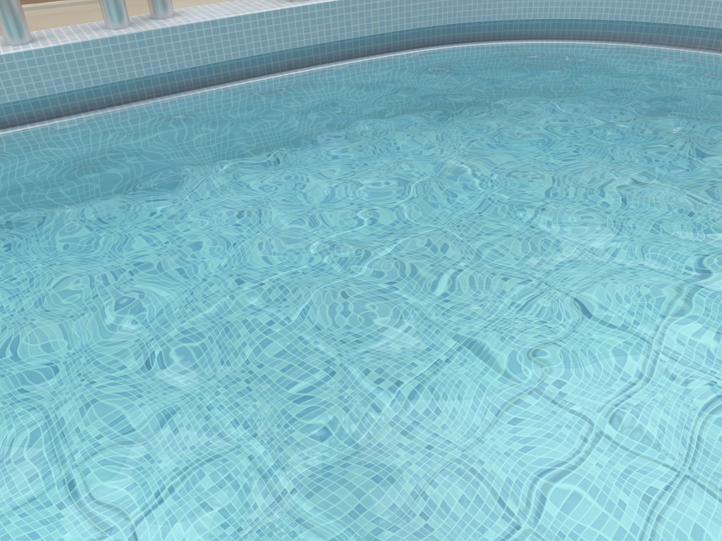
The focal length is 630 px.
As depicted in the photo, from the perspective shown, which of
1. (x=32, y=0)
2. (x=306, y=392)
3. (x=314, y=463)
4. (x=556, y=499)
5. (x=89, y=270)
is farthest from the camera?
(x=32, y=0)

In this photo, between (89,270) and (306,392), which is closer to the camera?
(306,392)

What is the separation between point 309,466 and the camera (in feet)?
3.97

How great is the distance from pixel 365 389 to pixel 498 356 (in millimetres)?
318

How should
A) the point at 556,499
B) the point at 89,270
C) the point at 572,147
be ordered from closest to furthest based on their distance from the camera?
the point at 556,499 < the point at 89,270 < the point at 572,147

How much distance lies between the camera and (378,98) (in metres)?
2.94

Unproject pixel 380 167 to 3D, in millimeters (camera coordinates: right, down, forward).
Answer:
(72, -382, 2314)

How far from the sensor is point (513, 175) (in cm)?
221

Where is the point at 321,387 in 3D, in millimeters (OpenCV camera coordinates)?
(-88, 260, 1384)

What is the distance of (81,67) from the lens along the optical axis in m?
2.81

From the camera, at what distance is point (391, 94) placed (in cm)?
298

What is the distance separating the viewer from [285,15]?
3153mm

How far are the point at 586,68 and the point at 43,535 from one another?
3050 mm

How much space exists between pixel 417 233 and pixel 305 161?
2.25ft

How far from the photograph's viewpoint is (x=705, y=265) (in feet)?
5.56

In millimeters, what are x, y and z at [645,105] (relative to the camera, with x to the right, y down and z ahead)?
(1228, -714, 2700)

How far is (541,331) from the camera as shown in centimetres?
150

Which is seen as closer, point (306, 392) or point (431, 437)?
point (431, 437)

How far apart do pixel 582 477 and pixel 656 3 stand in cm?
299

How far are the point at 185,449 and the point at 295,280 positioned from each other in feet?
1.97

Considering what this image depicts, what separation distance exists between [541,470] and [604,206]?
1095 mm

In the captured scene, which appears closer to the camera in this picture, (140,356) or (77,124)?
(140,356)

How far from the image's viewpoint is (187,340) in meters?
1.54
